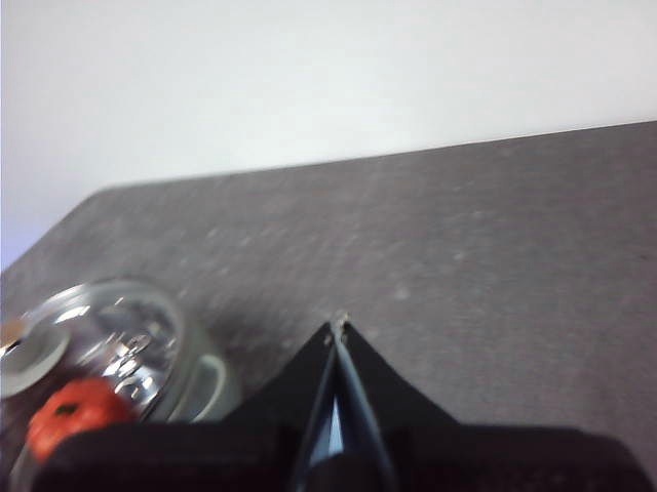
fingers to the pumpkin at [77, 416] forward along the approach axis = 0.192 metres
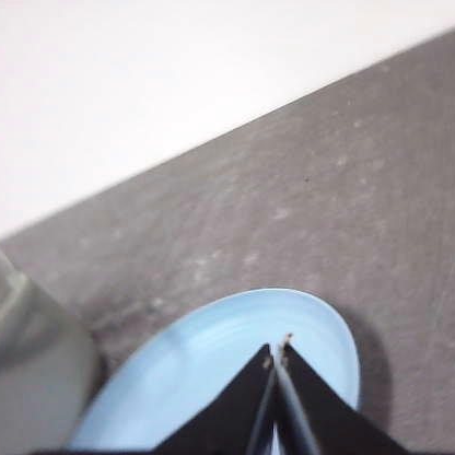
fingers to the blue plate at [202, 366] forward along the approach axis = 0.186 metres
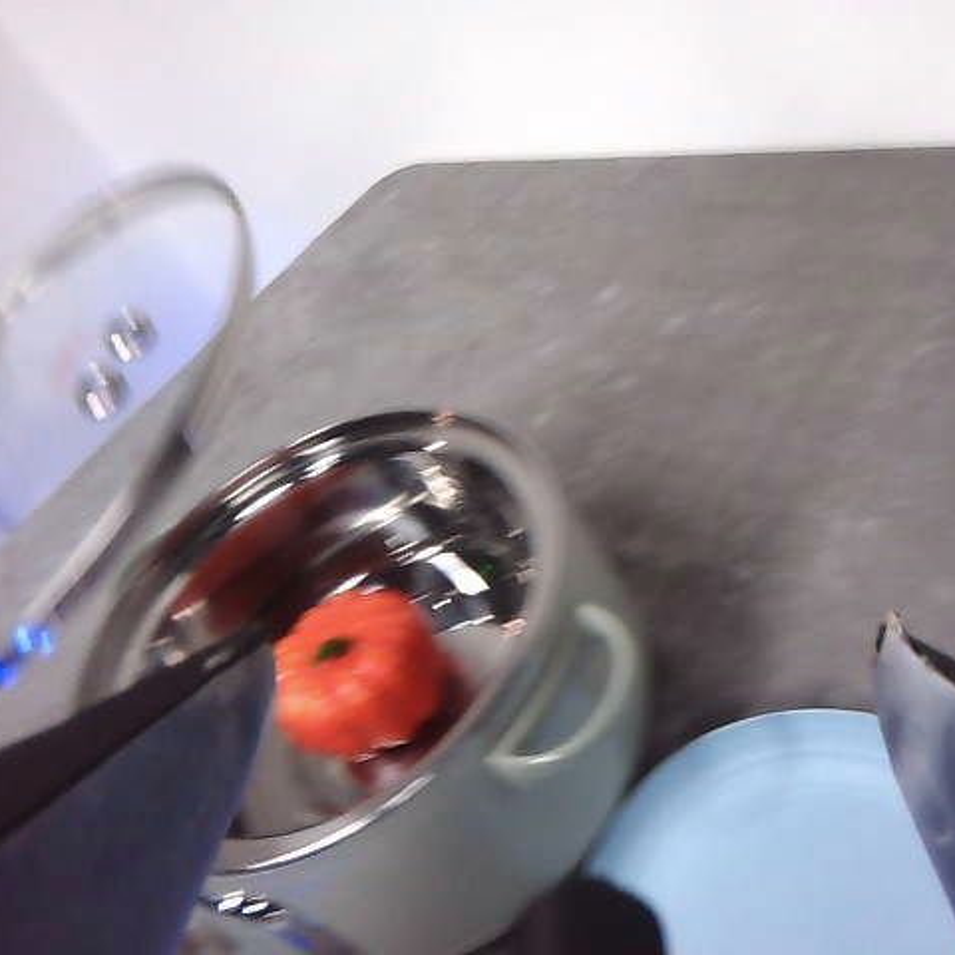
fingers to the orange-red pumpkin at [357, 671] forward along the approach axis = 0.224 metres
